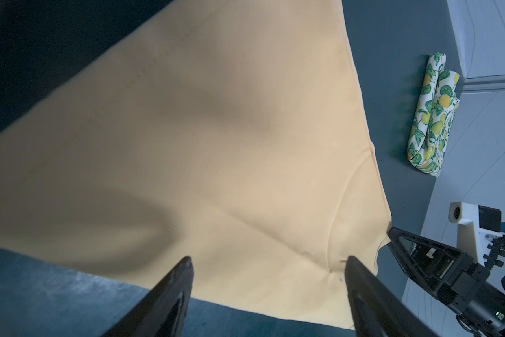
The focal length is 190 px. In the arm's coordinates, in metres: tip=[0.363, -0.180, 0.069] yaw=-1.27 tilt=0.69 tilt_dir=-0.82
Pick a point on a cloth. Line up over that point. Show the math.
Cloth: pixel (200, 149)
Going straight down, the gripper lands at: (220, 224)
Gap right in the picture ≈ -0.011 m
Gap up in the picture ≈ 0.052 m
Picture right, in the arm's axes = (cos(yaw), sin(yaw)) = (cos(-1.27), sin(-1.27)) = (0.296, -0.955)
Picture up, in the arm's axes = (-sin(yaw), cos(yaw)) = (0.955, 0.296)
Move = gap right × picture right + gap up × picture up = -0.011 × (0.296, -0.955) + 0.052 × (0.955, 0.296) = (0.046, 0.026) m
New position = tip + move = (0.363, -0.180) + (0.046, 0.026) = (0.409, -0.154) m
Distance to move = √(0.046² + 0.026²) = 0.053 m
Already lined up (within 0.02 m)? 0.053 ≥ 0.02, so no
